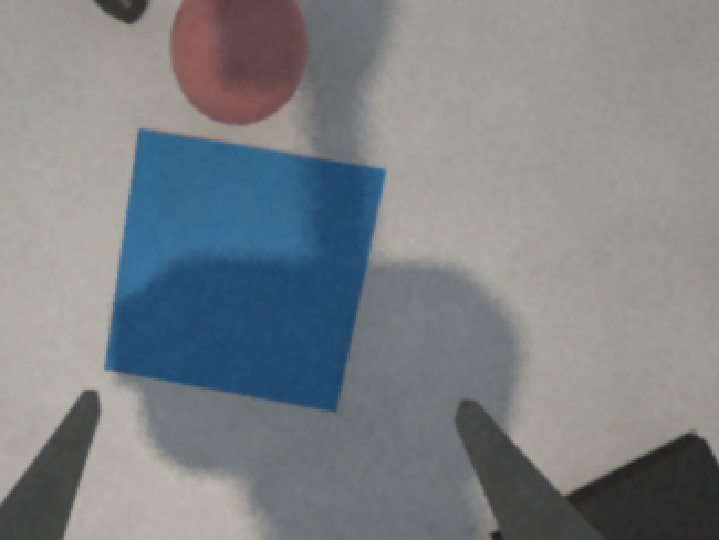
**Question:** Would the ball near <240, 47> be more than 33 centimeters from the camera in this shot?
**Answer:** No.

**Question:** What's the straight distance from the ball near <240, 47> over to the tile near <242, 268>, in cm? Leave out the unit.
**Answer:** 7

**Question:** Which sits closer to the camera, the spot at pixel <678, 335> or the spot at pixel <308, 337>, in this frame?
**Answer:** spot at pixel <308, 337>

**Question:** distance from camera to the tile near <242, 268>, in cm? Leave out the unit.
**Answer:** 17

